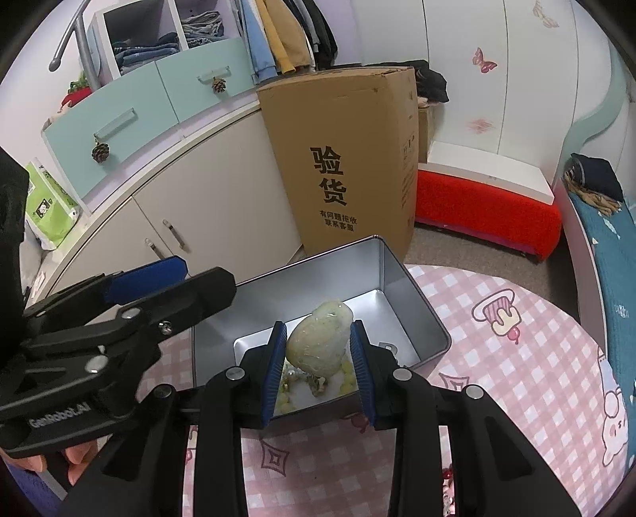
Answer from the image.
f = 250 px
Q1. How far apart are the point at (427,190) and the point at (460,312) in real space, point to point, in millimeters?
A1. 967 millimeters

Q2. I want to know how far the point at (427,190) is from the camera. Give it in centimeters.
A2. 99.5 centimeters

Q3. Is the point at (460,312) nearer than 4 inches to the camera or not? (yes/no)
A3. No

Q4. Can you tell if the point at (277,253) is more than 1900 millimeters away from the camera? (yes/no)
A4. No

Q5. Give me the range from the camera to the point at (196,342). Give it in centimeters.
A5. 14.2 centimeters

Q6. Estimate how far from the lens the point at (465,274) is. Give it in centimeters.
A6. 20.7 centimeters

